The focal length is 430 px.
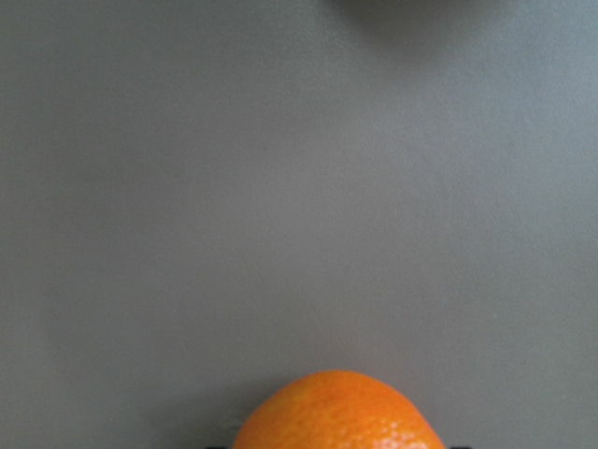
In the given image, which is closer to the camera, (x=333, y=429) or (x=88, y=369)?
(x=333, y=429)

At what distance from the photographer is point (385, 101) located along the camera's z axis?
167 millimetres

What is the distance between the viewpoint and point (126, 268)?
0.160 meters

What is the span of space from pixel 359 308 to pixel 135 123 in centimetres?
11.0

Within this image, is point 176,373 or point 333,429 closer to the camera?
point 333,429

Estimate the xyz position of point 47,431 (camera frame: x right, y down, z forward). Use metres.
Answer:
(-0.093, 0.076, 0.157)

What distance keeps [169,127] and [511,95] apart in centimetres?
13.3

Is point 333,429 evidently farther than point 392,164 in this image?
No

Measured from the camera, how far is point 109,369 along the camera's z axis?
0.159m

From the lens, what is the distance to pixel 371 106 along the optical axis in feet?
0.548

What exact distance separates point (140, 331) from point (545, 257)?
0.157 m

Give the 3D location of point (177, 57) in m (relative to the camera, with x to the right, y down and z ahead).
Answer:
(-0.047, -0.063, 0.164)

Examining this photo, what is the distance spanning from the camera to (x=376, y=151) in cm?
16.7

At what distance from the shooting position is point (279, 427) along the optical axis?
0.122 meters

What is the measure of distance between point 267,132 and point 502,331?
0.389ft

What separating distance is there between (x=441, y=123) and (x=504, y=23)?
1.88 inches

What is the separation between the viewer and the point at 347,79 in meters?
0.167

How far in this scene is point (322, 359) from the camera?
16.3 centimetres

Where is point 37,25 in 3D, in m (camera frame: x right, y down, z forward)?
(-0.099, -0.074, 0.161)

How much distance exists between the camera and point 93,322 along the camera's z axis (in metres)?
0.159

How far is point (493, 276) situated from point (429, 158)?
5.2 centimetres
